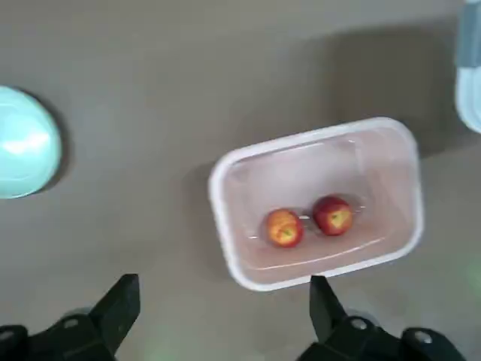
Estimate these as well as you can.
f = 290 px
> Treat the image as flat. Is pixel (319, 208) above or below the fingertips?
Above
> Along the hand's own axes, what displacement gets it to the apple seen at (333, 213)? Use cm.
Right: 17.0 cm, down: 5.1 cm, forward: 37.8 cm
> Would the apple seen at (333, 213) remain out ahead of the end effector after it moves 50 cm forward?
Nope
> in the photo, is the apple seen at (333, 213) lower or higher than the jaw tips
Higher
